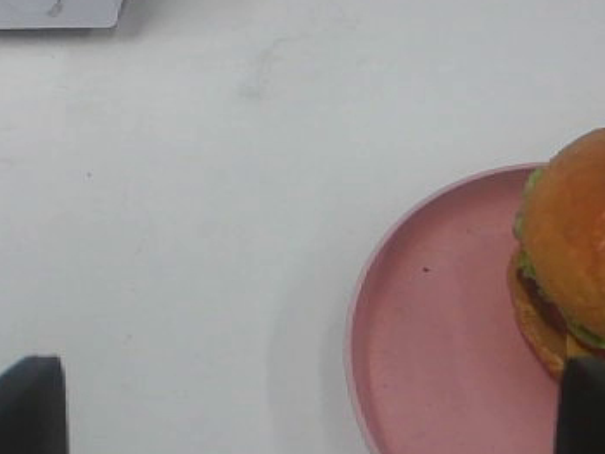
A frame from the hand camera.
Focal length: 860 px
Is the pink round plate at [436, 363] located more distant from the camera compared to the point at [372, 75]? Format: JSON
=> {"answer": false}
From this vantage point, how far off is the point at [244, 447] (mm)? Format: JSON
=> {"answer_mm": 360}
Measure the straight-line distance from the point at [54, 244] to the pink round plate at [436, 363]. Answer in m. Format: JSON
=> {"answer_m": 0.195}
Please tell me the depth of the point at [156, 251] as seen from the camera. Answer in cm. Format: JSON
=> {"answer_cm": 42.3}
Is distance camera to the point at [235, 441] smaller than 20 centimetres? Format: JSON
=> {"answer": false}
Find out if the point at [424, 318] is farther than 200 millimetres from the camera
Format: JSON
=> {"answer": true}
